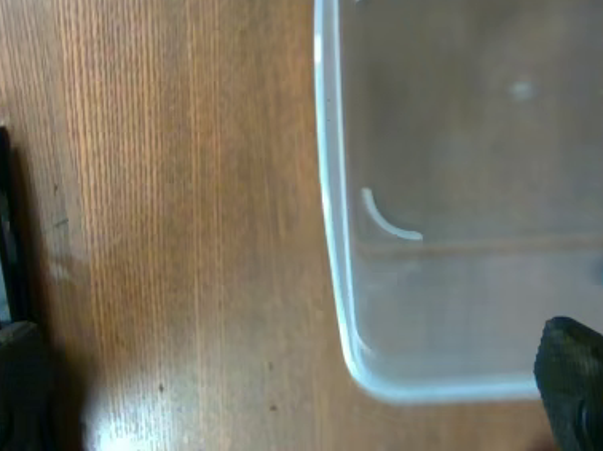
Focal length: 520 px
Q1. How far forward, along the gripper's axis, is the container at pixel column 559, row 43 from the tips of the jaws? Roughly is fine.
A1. 176 mm

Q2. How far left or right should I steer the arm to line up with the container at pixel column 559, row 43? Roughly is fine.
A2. right: 125 mm

